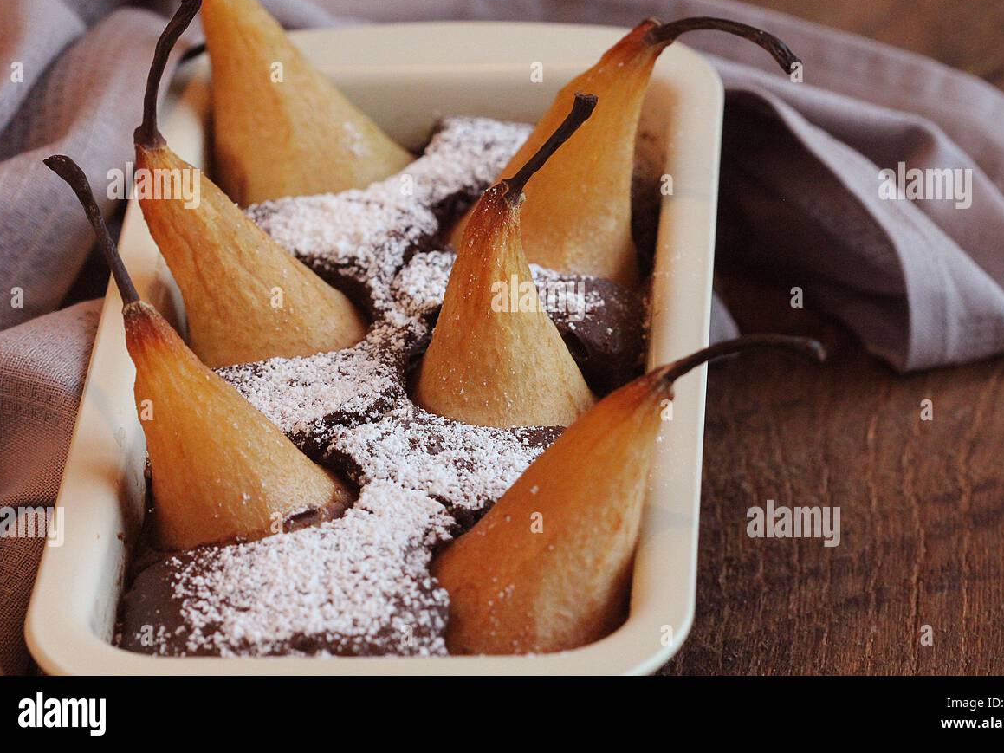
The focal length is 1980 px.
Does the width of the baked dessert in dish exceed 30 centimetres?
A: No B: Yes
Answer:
A: No
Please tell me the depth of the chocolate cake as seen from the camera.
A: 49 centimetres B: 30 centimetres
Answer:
A: 49 centimetres
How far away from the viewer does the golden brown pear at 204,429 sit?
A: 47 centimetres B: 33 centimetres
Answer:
A: 47 centimetres
